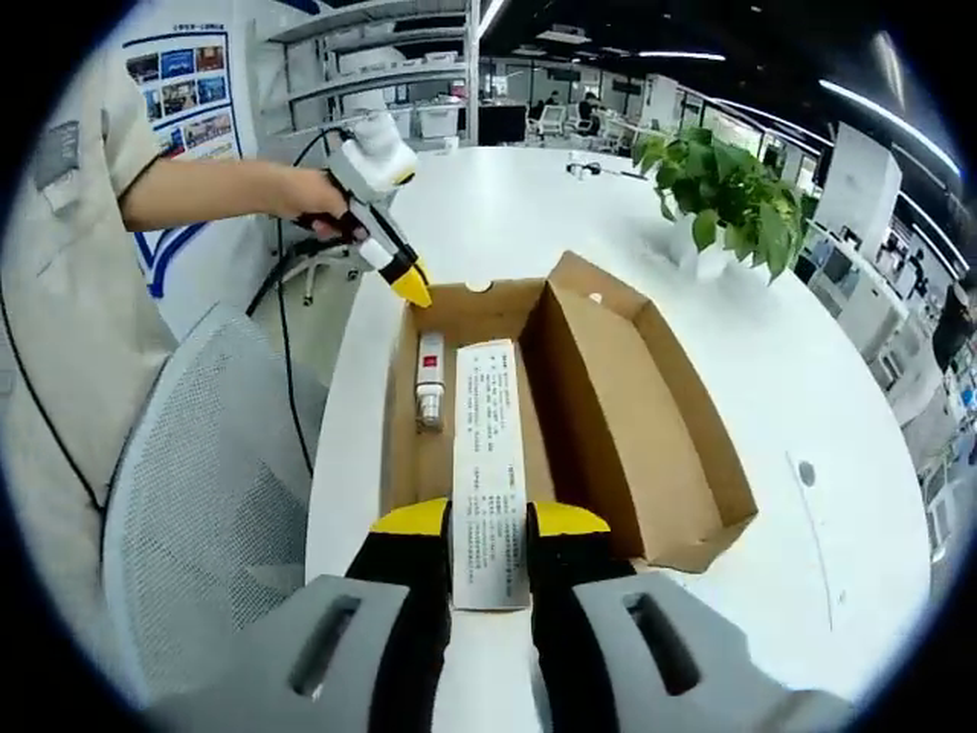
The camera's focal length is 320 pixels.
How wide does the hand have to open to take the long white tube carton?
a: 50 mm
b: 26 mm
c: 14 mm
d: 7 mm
b
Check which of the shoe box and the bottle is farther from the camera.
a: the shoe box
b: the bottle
b
